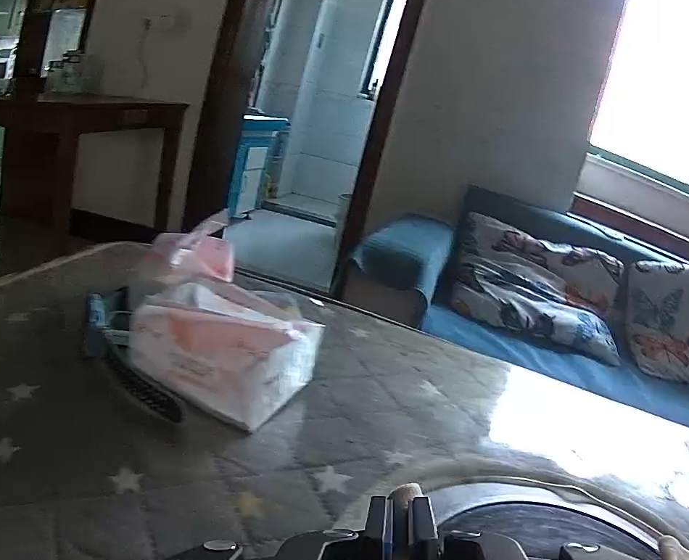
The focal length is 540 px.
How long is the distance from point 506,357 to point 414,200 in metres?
0.93

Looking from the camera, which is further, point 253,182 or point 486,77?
point 253,182

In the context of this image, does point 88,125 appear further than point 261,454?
Yes

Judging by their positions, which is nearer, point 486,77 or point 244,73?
point 486,77

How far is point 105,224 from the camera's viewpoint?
258.7 centimetres

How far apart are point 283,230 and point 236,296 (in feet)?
10.41

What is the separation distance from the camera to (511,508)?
33.9cm

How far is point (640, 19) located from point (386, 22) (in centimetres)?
203.8

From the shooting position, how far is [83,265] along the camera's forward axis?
0.57 metres

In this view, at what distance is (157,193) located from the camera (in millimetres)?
2473

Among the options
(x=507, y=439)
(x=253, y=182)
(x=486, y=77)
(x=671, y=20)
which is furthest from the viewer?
(x=253, y=182)

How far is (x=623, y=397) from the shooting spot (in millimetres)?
1377

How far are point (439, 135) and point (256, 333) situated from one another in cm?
187.9

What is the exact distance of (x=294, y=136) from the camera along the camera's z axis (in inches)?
170.88

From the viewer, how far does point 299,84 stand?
421.6cm

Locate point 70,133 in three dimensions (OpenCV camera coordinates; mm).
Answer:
(-989, -564, 1741)

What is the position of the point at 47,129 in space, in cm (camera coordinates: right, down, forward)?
(-110.8, -60.5, 176.1)

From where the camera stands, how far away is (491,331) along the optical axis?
1.59 meters

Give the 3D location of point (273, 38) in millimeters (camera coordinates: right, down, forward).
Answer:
(-607, -1981, 4081)

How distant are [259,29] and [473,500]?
2.49m

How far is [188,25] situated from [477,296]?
1823 mm

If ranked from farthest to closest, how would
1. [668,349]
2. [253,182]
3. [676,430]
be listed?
[253,182] → [668,349] → [676,430]

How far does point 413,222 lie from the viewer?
1.81 meters
